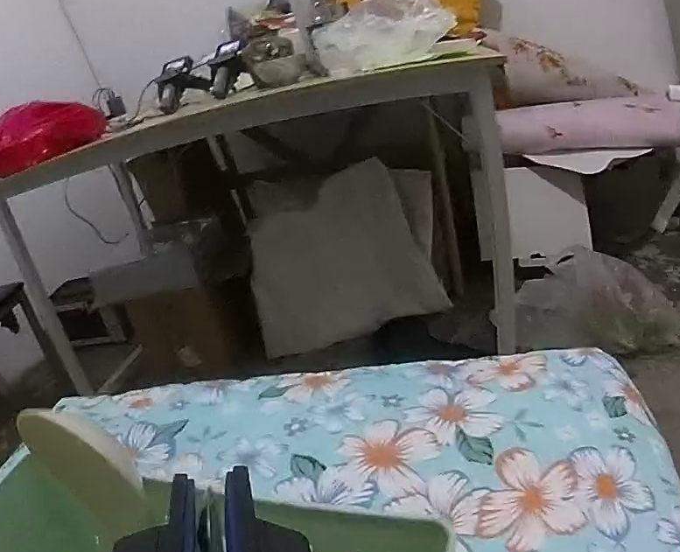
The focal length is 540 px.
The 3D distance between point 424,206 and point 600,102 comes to 82.2 cm.
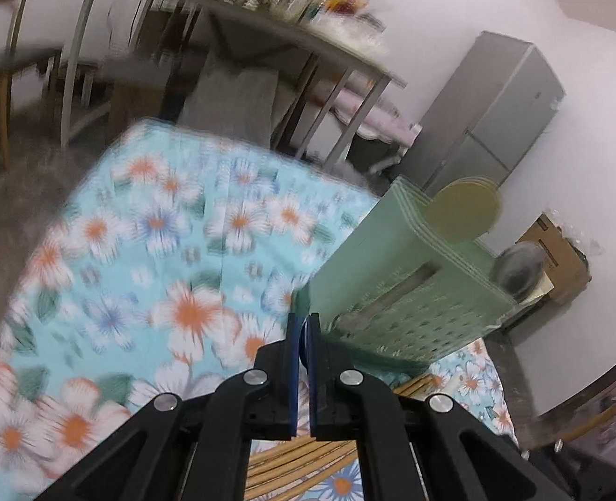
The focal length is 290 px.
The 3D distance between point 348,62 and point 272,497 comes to 98.8 cm.
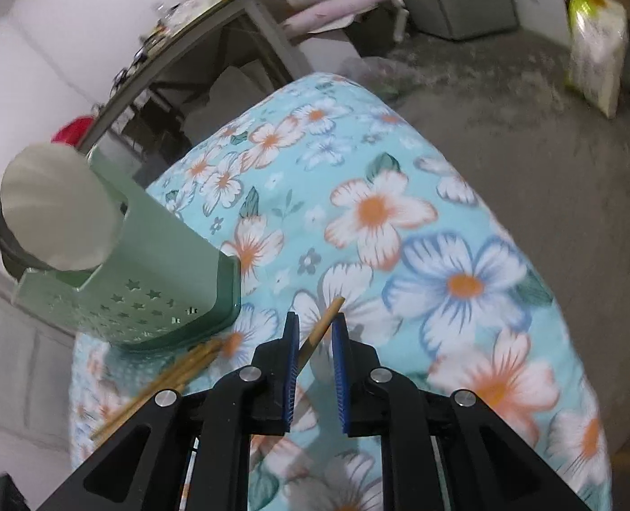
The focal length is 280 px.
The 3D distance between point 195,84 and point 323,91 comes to 173.4 cm.
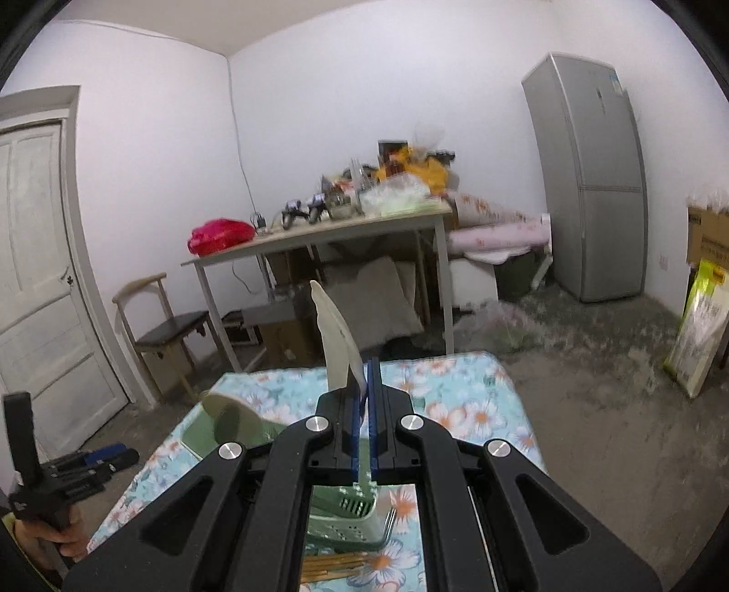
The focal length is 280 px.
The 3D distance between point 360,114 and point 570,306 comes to 209.3 cm.
